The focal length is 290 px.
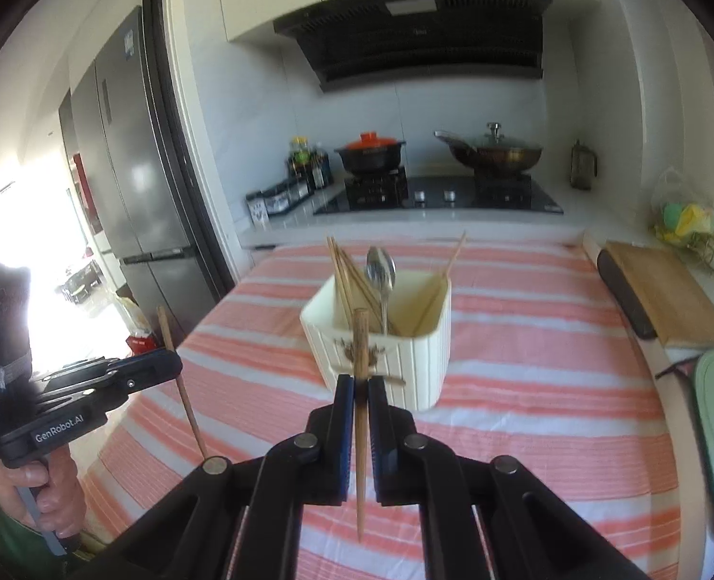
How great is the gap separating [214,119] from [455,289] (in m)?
0.857

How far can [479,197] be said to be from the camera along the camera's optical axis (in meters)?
0.783

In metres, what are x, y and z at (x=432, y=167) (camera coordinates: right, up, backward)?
(0.313, 0.518, -1.130)

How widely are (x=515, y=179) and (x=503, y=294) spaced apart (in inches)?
19.56

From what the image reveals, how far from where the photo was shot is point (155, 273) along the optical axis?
112.0 centimetres

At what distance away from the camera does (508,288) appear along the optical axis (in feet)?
1.622

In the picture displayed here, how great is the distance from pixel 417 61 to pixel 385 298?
976 mm

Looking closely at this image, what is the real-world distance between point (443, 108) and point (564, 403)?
1112 millimetres

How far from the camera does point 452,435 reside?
293 millimetres

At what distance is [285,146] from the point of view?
1.122m

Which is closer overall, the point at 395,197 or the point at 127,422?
the point at 127,422

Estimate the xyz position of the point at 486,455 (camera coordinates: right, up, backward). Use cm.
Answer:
(14.2, -17.9, -26.0)

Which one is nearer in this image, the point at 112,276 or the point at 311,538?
the point at 311,538

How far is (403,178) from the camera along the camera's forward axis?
99.5 cm

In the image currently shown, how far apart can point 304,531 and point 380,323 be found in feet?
0.879

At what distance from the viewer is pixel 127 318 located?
1.710 meters

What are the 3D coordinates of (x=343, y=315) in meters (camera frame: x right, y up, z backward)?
(-0.018, -0.035, -0.401)

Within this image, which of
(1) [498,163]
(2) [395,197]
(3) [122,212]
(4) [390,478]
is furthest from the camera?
(3) [122,212]

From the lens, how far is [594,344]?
1.107 ft

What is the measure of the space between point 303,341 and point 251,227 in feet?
1.946

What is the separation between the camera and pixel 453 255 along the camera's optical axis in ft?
2.091

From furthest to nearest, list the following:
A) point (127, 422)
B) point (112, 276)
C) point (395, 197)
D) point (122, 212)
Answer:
1. point (112, 276)
2. point (122, 212)
3. point (395, 197)
4. point (127, 422)

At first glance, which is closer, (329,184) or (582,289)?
(582,289)
